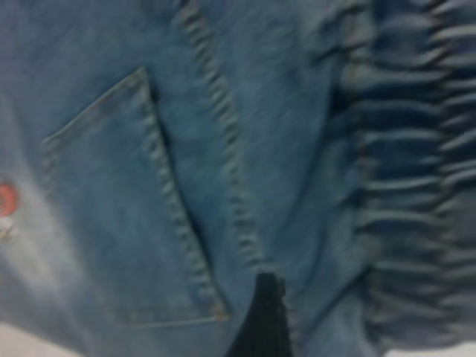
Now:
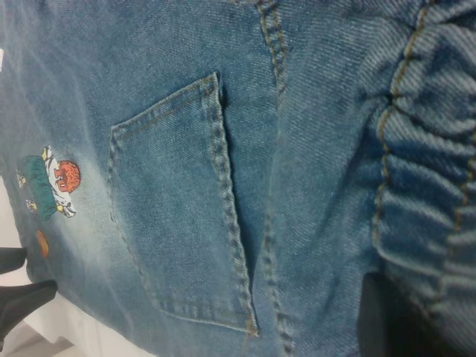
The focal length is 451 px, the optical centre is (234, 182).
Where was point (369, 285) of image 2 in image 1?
on the gripper
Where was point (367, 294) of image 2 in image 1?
on the gripper
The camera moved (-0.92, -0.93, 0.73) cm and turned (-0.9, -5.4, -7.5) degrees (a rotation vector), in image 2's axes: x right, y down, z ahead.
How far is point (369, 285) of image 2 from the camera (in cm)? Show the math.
Same point in image 1: it moves with the camera, so can't triangulate
Depth by eye: about 11.8 cm
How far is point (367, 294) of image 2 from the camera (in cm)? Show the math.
Same point in image 1: it moves with the camera, so can't triangulate
Depth by eye: about 11.8 cm
